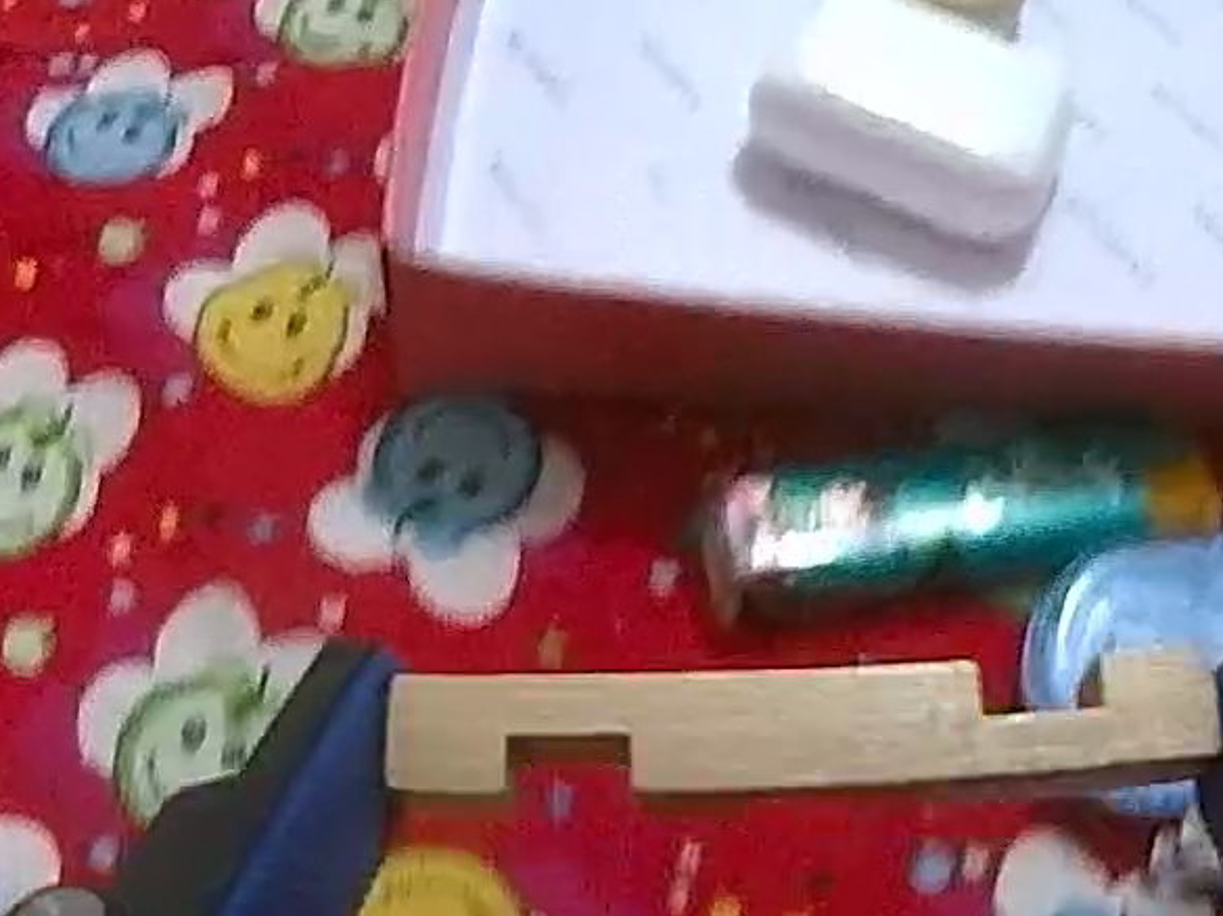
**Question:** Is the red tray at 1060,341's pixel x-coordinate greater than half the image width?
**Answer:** yes

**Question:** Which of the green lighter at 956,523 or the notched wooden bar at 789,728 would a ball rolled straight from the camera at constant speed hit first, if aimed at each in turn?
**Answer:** the notched wooden bar

